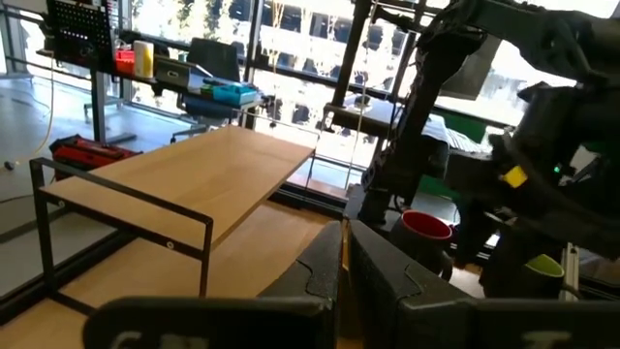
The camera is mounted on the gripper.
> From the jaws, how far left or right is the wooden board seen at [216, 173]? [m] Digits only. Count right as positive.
-0.150
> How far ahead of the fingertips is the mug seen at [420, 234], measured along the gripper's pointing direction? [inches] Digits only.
13.7
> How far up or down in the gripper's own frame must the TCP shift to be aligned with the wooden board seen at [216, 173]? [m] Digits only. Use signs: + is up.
-0.092
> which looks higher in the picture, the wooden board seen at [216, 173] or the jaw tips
the wooden board seen at [216, 173]
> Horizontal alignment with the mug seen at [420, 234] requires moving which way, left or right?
right
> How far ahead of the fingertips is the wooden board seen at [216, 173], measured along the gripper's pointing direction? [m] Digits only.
0.329
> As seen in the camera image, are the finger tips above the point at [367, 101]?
no
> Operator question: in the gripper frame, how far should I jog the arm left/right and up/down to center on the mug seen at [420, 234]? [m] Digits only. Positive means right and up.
[0.163, -0.202]
